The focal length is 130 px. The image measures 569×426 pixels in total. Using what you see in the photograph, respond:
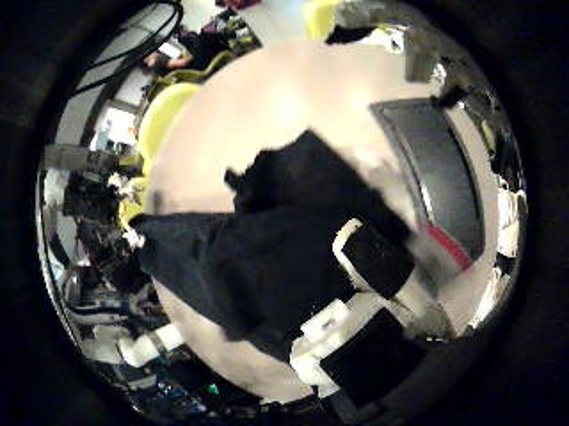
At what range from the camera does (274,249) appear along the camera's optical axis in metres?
0.136

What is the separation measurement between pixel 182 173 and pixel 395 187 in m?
0.351

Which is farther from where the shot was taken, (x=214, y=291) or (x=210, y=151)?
(x=210, y=151)

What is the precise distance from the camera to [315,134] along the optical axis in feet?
0.444

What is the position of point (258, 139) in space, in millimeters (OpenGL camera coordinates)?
(-29, 95, -168)

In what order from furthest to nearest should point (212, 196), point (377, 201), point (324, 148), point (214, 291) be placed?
point (212, 196) → point (214, 291) → point (324, 148) → point (377, 201)

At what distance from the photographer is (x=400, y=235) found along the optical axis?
0.089 metres

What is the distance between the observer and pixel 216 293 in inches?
6.23

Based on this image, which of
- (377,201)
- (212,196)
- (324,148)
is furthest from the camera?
(212,196)

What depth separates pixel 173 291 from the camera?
21.9 centimetres

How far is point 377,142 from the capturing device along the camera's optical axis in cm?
11.4

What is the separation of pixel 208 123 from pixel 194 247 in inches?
9.24

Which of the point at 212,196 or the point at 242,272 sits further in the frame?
the point at 212,196

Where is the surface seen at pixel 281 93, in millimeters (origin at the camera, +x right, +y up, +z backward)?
(3, 175, -161)

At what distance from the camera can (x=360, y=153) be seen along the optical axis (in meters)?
0.121

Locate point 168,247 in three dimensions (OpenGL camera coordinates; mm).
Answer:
(-236, -81, -224)

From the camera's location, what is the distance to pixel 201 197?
0.204m

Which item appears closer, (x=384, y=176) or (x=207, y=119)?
(x=384, y=176)

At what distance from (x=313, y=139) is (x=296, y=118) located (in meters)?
0.047

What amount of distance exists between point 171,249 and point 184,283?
0.237 feet

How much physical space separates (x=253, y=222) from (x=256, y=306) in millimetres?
106

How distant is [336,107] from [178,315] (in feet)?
1.814

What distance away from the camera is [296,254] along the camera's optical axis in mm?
126
